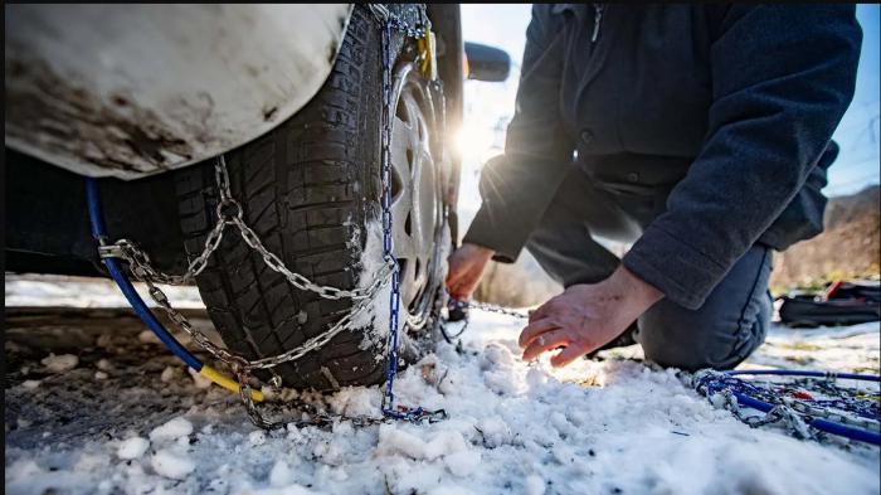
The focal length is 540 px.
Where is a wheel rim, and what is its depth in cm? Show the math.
Pixel: (413, 188)
Edges: (408, 64), (415, 309)
Span in pixels = sqrt((415 - 408)**2 + (309 - 64)**2) = 245 px
Physical span ~ 37.0 cm
Distance = focal length * physical span / span in pixels = 540 * 37.0 / 245 = 81.6 cm
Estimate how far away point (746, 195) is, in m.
0.774
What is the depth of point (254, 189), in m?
0.563
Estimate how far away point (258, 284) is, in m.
0.586
